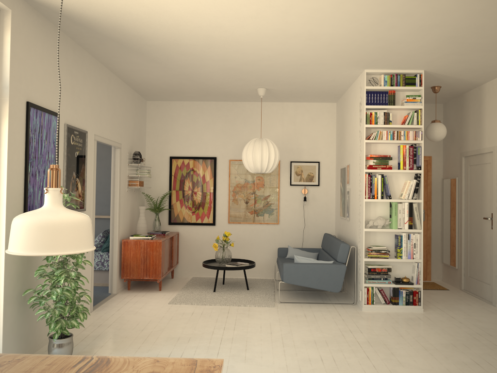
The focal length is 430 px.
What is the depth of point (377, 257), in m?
5.245
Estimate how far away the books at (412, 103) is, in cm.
530.5
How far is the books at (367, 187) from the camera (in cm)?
529.6
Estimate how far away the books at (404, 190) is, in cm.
525.4
